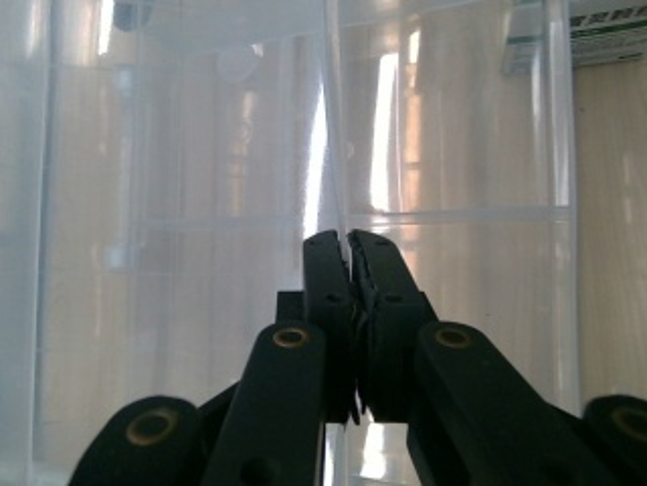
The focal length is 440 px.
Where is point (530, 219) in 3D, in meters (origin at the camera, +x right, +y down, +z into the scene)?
(0.122, -0.014, 0.266)

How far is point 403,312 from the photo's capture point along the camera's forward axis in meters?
0.080

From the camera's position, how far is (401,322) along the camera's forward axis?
8.0 cm

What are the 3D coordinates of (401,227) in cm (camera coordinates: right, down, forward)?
(4.9, -1.0, 28.3)

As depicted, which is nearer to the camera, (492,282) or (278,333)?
(278,333)

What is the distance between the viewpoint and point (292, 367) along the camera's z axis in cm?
6.7

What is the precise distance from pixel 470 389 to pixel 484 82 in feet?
0.862

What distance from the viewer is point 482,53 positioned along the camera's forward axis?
28.0 centimetres

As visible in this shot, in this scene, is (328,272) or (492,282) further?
(492,282)

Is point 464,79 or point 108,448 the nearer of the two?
point 108,448

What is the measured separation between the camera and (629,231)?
0.256 metres

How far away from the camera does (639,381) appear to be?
25.2cm

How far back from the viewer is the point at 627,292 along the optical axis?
0.255m

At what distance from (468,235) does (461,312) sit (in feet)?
0.154

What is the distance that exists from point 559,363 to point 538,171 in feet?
0.370

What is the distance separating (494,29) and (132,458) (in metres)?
0.304

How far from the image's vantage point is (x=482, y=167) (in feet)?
0.905
